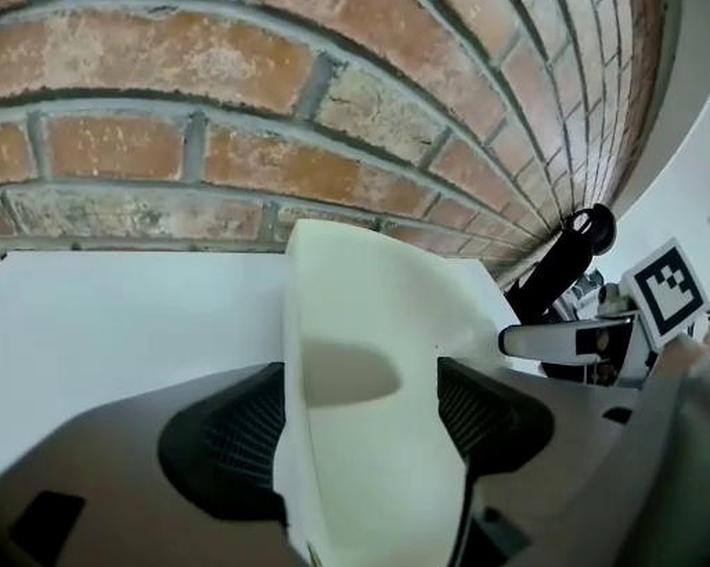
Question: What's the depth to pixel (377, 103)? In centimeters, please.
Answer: 11.5 cm

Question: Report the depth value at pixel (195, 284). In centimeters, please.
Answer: 16.2 cm

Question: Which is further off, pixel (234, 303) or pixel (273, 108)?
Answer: pixel (234, 303)

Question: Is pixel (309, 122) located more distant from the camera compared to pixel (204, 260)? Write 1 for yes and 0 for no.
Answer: 0

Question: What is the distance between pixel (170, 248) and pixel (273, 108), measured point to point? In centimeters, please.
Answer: 15.1 cm

